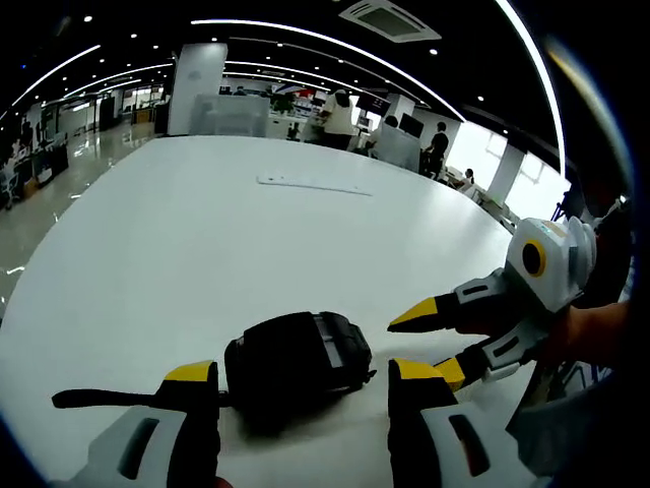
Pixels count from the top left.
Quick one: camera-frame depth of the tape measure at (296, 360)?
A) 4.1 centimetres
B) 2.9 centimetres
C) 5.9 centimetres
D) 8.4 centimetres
D)
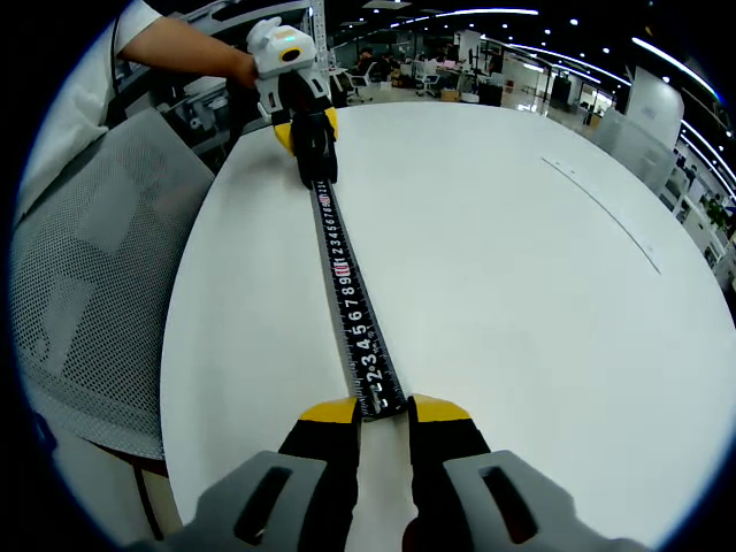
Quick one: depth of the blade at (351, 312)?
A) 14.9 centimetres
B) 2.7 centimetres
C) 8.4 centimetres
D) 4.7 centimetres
A)
